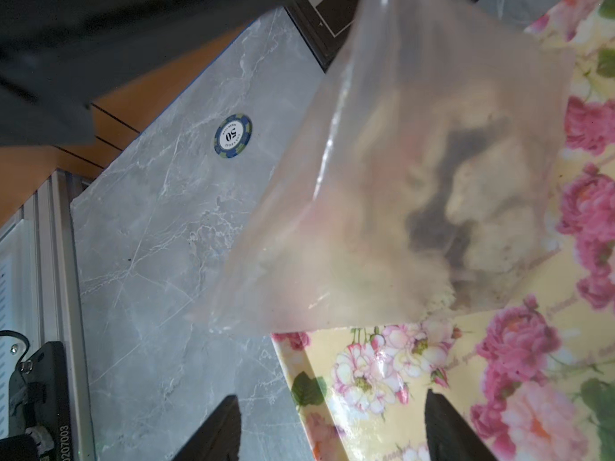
Input: How far is it from the fingertips to the floral tray at x=610, y=382?
Output: About 124 millimetres
